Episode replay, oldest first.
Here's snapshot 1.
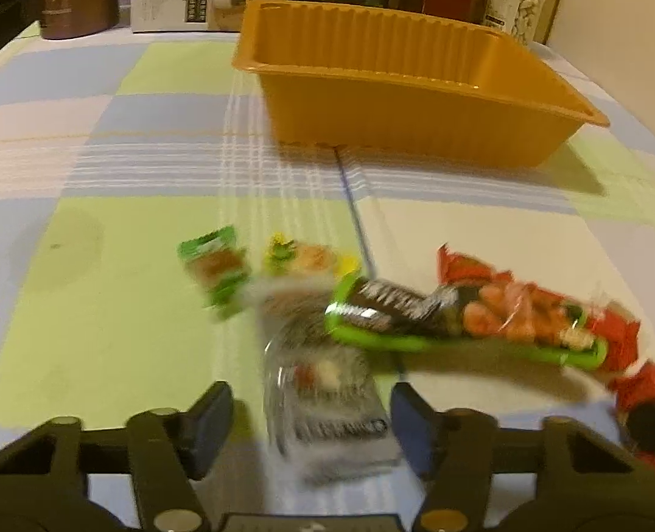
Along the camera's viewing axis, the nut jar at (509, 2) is 53.5 cm out.
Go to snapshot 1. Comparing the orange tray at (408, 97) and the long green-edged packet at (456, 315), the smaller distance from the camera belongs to the long green-edged packet.
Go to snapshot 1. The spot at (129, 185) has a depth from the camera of 25.6 cm.
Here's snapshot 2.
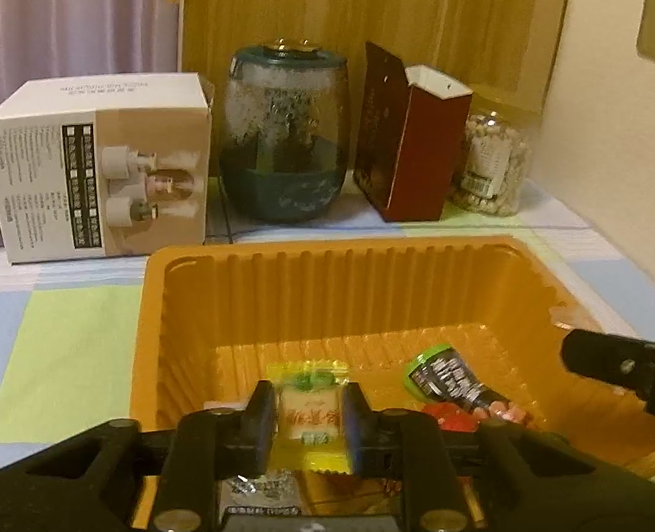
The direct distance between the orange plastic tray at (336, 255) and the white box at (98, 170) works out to 19.6 cm.
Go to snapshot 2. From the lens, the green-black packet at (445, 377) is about 27.0 cm away.
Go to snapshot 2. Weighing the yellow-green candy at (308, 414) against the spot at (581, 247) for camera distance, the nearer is the yellow-green candy at (308, 414).
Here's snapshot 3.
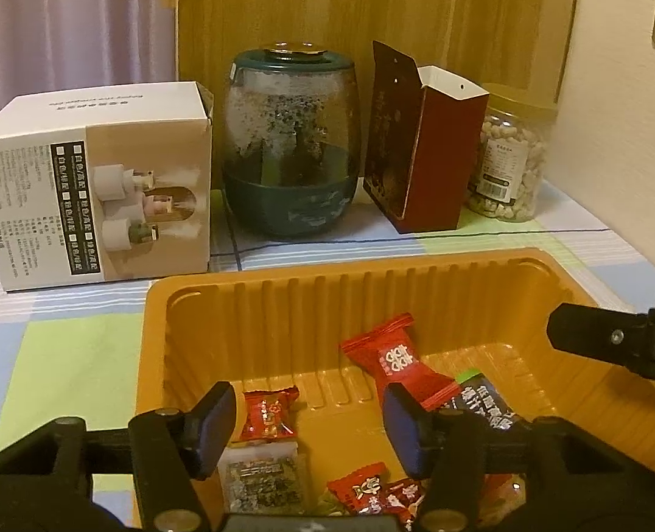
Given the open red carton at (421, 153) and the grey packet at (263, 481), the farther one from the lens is the open red carton.
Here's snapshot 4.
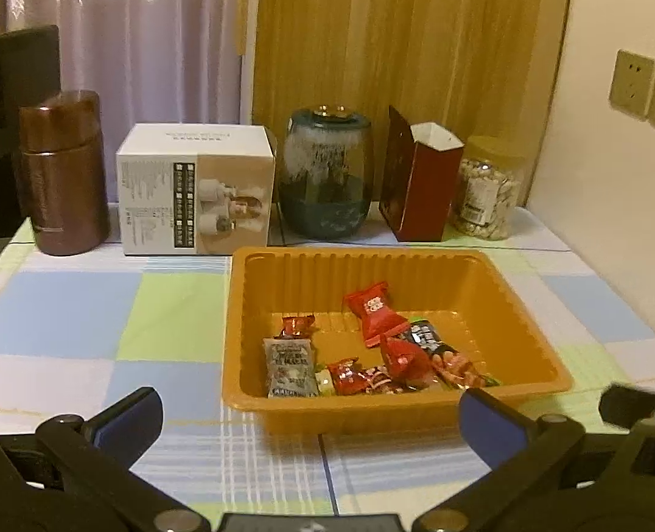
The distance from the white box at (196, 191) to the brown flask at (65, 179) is 16.5 cm.
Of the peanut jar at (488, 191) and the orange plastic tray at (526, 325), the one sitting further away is the peanut jar.
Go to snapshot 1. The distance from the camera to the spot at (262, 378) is 17.9 cm.
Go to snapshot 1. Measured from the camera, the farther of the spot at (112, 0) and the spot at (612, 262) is the spot at (112, 0).
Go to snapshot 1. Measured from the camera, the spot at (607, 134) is 44.0 cm away.
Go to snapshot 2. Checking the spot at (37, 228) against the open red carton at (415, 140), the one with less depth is the spot at (37, 228).
